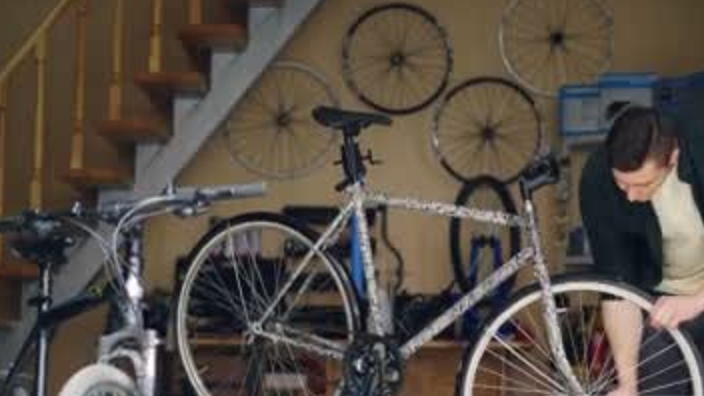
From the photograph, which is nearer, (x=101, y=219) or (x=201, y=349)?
(x=101, y=219)

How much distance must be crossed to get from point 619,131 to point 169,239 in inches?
190

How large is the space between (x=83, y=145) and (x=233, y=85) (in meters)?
0.86

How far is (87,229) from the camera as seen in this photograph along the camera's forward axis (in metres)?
4.00

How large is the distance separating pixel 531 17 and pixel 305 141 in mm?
1438

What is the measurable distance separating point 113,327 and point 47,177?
372 cm

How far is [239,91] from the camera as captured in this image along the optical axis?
7799 millimetres

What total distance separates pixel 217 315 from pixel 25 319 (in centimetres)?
309

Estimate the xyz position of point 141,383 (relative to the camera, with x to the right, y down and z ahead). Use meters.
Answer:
(-0.57, 0.50, 3.95)

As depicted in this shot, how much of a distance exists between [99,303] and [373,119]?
103 centimetres

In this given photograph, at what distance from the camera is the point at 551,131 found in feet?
26.3

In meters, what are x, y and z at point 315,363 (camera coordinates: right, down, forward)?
(-0.16, 0.71, 6.30)

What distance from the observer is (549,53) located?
807 cm

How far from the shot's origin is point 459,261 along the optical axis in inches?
304

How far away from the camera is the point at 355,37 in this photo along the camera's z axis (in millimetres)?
8131

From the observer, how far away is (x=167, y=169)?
7.81m

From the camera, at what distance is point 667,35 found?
315 inches

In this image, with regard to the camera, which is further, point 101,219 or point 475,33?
point 475,33

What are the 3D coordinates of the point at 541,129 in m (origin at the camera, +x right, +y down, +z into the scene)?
(1.04, -0.38, 7.99)

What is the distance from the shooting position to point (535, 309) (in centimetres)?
415

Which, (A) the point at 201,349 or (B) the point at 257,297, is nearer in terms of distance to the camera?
(B) the point at 257,297
